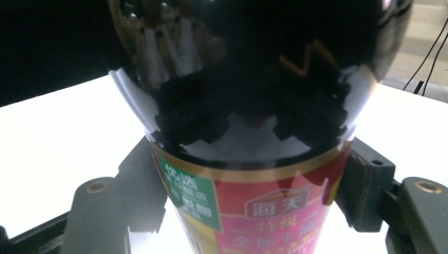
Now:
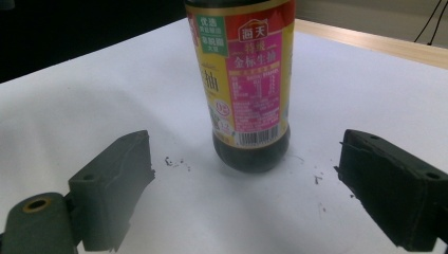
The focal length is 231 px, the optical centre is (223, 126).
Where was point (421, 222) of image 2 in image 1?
on the gripper
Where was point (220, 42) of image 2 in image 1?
[204, 211]
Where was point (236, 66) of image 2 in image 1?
[236, 245]
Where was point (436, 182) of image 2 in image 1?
on the gripper
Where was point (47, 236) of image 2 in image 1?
on the gripper
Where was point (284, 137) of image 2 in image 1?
out of view
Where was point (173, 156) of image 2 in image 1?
out of view
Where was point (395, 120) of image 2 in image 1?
out of view
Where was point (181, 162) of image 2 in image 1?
out of view
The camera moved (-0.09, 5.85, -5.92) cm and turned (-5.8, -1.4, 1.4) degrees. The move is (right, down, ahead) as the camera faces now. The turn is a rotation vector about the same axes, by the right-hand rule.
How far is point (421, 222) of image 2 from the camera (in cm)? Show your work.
Same point in image 1: it moves with the camera, so can't triangulate
Estimated depth ≈ 6.4 cm
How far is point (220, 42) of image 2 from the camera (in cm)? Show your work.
Same point in image 1: (204, 211)
Lens distortion: small
Corrected for the turn = (204, 211) rotated by (5.8, 1.4, -1.4) degrees = (212, 186)
Disparity in y = 186 - 42 = 144 px
Pixels from centre = 186 - 126 = 60 px
Depth = (focal length × move down - pixels from centre × move ahead) / disparity = (231 × 5.85 - 60 × (-5.92)) / 144 = (1351.35 - (-355.2)) / 144 = 1706.55 / 144 = 11.9 cm
